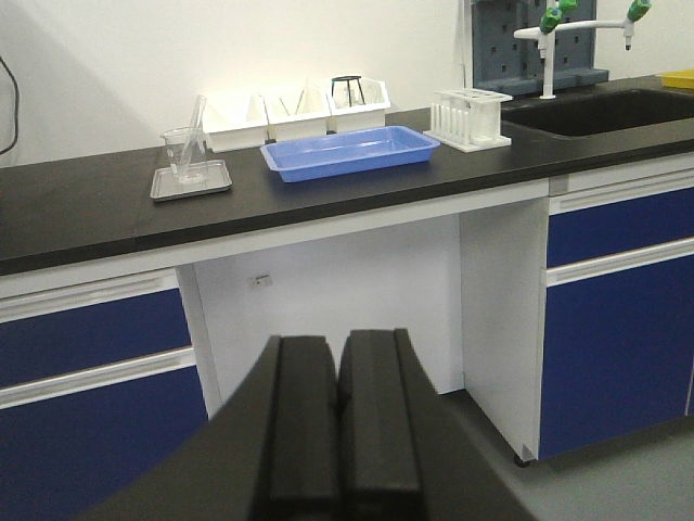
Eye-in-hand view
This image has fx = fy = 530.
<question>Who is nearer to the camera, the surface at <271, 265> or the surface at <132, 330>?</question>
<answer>The surface at <132, 330>.</answer>
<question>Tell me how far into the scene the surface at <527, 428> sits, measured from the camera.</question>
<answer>About 1235 mm.</answer>
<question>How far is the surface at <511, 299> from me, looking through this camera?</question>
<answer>About 1188 mm.</answer>
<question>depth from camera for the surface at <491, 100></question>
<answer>About 1060 mm.</answer>
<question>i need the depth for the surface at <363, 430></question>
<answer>About 84 mm.</answer>
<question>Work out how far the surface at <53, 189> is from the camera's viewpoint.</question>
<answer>About 1134 mm.</answer>
